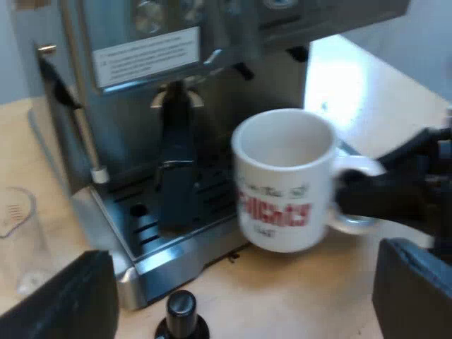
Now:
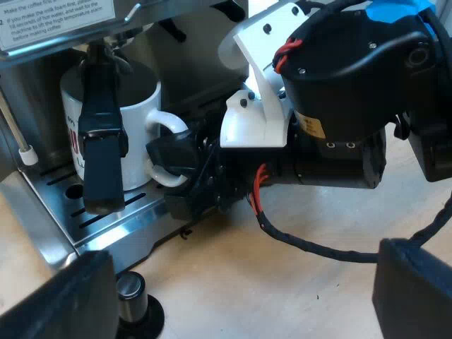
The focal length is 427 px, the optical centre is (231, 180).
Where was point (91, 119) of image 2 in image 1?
[168, 151]
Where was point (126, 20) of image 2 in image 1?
[206, 62]
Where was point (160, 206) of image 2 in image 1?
[214, 230]
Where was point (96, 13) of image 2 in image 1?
[181, 57]
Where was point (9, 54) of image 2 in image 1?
[105, 90]
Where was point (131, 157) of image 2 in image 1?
hidden
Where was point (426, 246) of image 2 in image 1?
out of view
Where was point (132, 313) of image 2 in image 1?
[181, 330]
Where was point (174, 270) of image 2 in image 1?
[221, 292]
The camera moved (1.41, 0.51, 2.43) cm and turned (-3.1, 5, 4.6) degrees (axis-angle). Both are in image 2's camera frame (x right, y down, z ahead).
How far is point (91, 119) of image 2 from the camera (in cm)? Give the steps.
In image 1: (168, 151)
Lens distortion: small
Corrected for the turn = (168, 151) rotated by (3.1, -5, -4.6) degrees = (126, 134)
Shift in x = 126 − 91 = 35 px
Pixels from centre = 126 − 231 = -105 px
Depth = (focal length × move right − pixels from centre × move ahead) / shift = (427 × 1.41 − (-105) × 2.43) / 35 = (602.07 − (-255.15)) / 35 = 857.22 / 35 = 24.5 cm
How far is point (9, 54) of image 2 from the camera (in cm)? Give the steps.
In image 1: (105, 90)
Lens distortion: small
Corrected for the turn = (105, 90) rotated by (3.1, -5, -4.6) degrees = (53, 75)
Shift in x = 53 − 9 = 44 px
Pixels from centre = 53 − 231 = -178 px
Depth = (focal length × move right − pixels from centre × move ahead) / shift = (427 × 1.41 − (-178) × 2.43) / 44 = (602.07 − (-432.54)) / 44 = 1034.61 / 44 = 23.5 cm
